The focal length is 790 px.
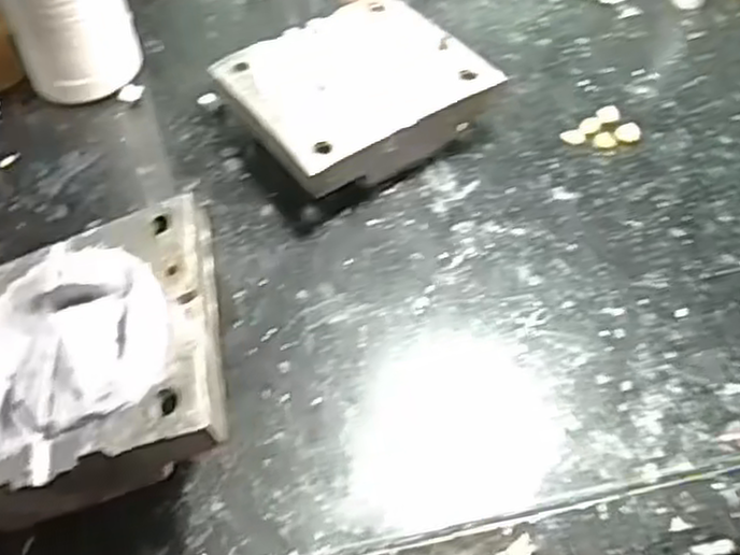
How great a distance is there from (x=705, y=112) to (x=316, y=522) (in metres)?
0.330

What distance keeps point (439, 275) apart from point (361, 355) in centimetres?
6.1

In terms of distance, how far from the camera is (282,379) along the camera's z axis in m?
0.367

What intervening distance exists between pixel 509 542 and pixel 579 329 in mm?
108

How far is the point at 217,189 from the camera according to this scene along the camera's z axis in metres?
0.443

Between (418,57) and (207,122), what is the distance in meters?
0.136

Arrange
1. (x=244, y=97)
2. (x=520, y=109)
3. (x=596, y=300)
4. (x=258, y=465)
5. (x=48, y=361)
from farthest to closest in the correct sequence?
(x=520, y=109), (x=244, y=97), (x=596, y=300), (x=258, y=465), (x=48, y=361)

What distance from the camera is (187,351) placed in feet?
0.967

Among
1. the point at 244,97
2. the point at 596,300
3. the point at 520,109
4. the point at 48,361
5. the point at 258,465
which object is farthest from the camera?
the point at 520,109

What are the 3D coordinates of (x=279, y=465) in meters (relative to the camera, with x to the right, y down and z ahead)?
(-0.039, 0.079, 0.341)

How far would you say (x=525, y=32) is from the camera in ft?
1.729

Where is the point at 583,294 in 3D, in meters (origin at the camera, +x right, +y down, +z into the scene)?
(0.104, 0.007, 0.393)

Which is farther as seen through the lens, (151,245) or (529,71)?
(529,71)

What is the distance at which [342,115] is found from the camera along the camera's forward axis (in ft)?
1.379

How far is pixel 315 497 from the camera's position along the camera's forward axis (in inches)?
13.18

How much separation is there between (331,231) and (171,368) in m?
0.152

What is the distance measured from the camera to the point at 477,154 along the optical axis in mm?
455

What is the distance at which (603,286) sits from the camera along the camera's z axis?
396 mm

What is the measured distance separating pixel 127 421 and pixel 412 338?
0.145m

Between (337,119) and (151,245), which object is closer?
(151,245)

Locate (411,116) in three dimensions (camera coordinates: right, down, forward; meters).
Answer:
(0.022, -0.086, 0.416)

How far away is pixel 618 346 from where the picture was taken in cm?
37.6

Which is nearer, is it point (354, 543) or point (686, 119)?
point (354, 543)
